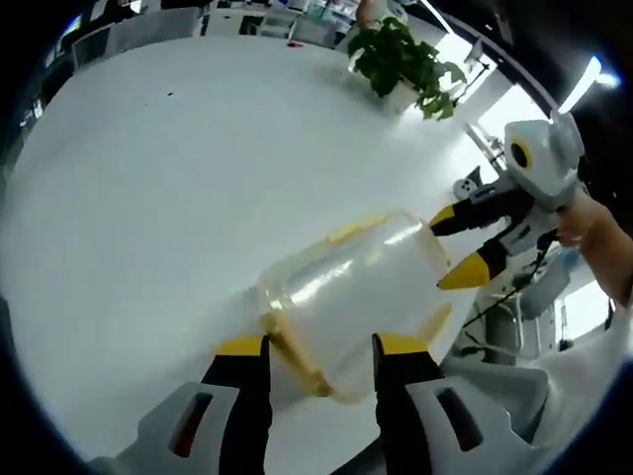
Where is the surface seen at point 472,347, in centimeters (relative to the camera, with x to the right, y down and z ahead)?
(99.3, 72.4, 98.1)

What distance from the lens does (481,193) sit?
0.177m

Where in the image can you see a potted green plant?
(406,59)

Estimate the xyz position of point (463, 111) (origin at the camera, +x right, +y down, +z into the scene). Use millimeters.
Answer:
(3334, -2994, 3431)

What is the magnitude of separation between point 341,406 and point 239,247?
187mm

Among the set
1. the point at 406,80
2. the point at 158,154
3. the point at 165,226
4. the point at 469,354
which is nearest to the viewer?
the point at 165,226

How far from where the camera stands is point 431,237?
213mm

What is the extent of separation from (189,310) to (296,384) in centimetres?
11.4

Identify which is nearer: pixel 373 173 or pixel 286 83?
pixel 373 173

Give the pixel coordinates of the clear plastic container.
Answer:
(351, 292)

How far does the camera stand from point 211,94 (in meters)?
0.270

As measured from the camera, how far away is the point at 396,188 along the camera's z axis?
34.2cm

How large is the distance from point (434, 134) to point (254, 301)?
2.724 ft

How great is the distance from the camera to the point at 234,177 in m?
0.221

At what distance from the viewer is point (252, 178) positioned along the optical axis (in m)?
0.230

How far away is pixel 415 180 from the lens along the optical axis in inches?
15.31

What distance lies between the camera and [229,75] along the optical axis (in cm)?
32.0

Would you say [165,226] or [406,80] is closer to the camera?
[165,226]

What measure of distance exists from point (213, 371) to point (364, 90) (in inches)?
29.28
